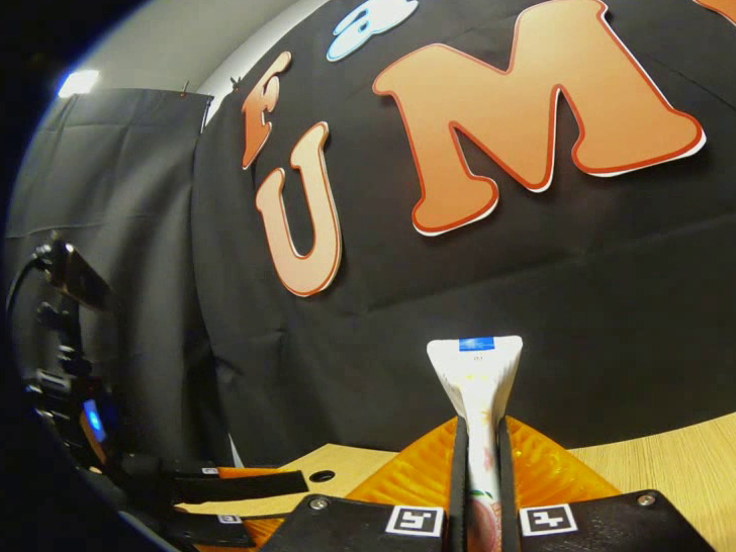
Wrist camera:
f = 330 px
<question>When you look at this photo, can you tell me which of the two, the spot at (292, 178) or the spot at (417, 500), is positioned farther away from the camera that took it?</question>
<answer>the spot at (292, 178)</answer>
<question>depth from camera for the spot at (583, 301)
Answer in mm.</question>
<answer>about 260 mm</answer>
<question>Say whether the spot at (650, 360) is located less than 500 mm from the camera that shot this. True or false?</question>
<answer>true</answer>
<question>What distance separates the spot at (292, 178) from the spot at (583, 301) (mm)?</question>
<answer>about 529 mm</answer>
<question>Is it the spot at (496, 483) or the spot at (682, 156) that's closer to the camera?</question>
<answer>the spot at (496, 483)</answer>
<question>how far away is the spot at (496, 483) from the spot at (417, 500)
Answer in mm.</question>
<answer>about 31 mm</answer>
<question>depth from camera for the spot at (701, 240)
Answer in mm.</question>
<answer>about 168 mm</answer>
<question>Could you tell me how far apart the spot at (650, 360) and the spot at (701, 240) really are (mm)?</question>
<answer>about 148 mm</answer>
